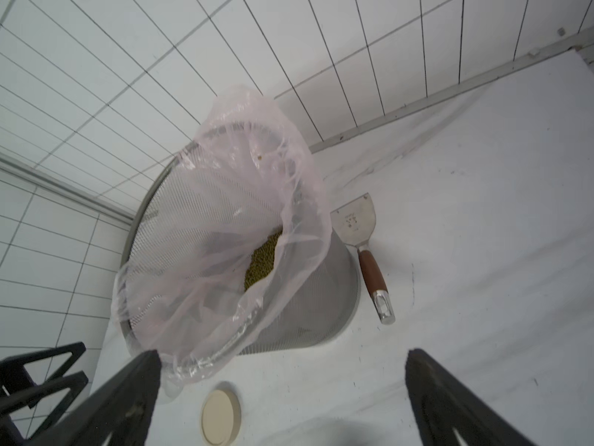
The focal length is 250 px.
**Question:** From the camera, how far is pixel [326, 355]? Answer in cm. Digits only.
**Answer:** 40.1

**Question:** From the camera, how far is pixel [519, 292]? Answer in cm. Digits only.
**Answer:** 32.8

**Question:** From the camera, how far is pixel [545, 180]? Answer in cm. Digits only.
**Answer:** 36.0

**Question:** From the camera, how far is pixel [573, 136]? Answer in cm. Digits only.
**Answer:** 36.5

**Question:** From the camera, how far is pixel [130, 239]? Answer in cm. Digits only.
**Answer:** 29.0

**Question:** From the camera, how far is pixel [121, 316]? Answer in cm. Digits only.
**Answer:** 23.8

